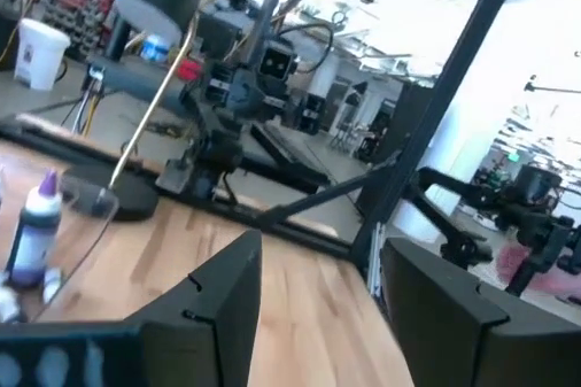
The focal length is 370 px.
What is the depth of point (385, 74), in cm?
437.4
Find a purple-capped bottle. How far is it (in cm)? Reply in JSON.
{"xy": [39, 219], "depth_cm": 34.7}
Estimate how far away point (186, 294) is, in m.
0.066
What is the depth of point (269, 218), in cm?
73.9
